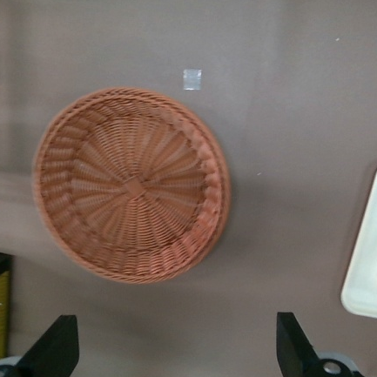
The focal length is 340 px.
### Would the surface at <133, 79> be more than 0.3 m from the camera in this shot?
yes

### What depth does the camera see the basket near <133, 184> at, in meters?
0.536 m

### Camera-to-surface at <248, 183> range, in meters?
0.533 m

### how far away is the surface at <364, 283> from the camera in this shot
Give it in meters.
0.542 m

